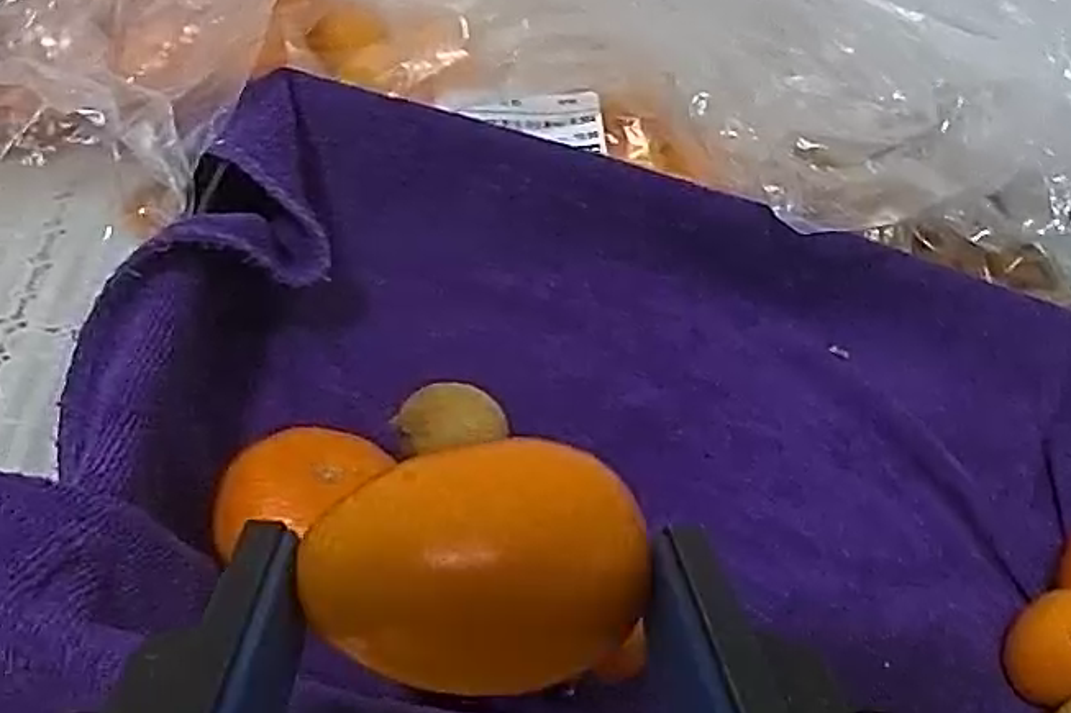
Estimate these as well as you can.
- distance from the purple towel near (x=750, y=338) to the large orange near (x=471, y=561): 23.5 cm
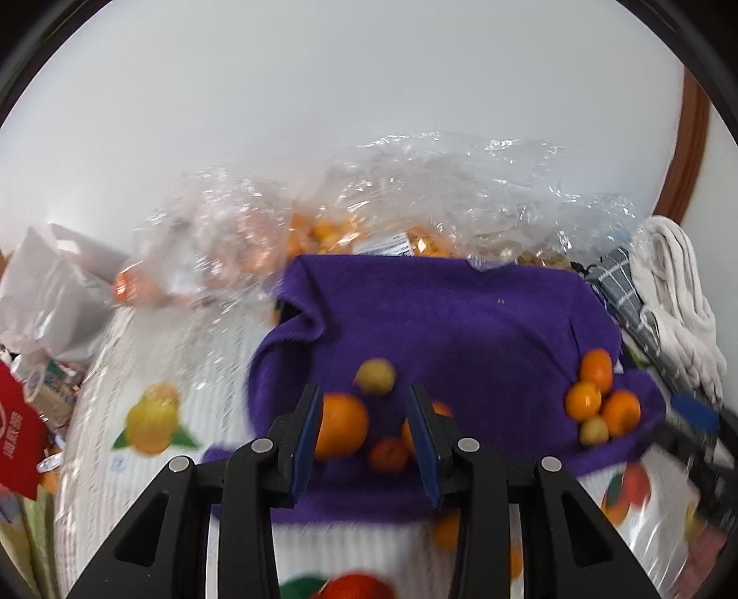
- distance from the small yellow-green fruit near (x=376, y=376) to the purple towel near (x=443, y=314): 10.4 cm
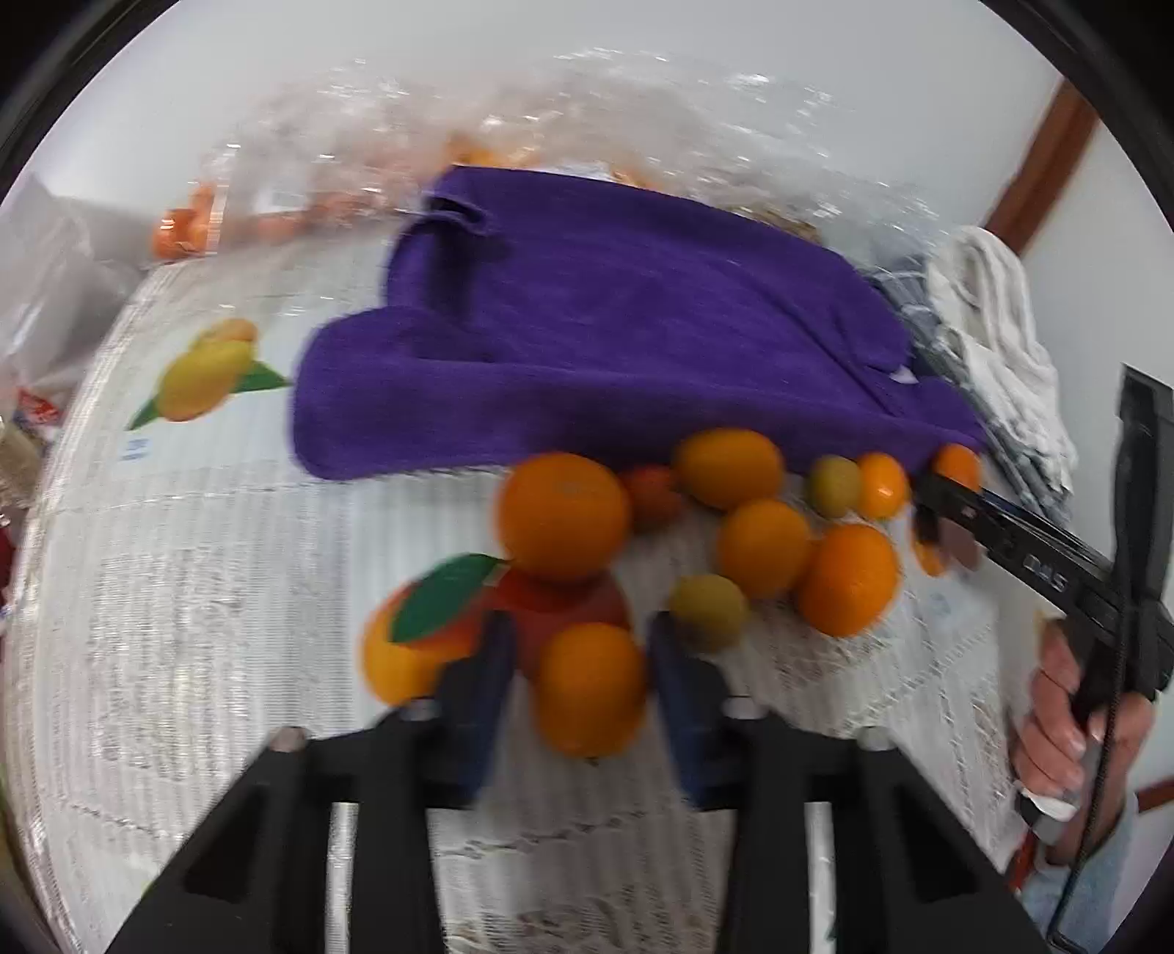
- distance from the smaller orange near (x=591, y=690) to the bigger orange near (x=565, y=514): 4.7 cm
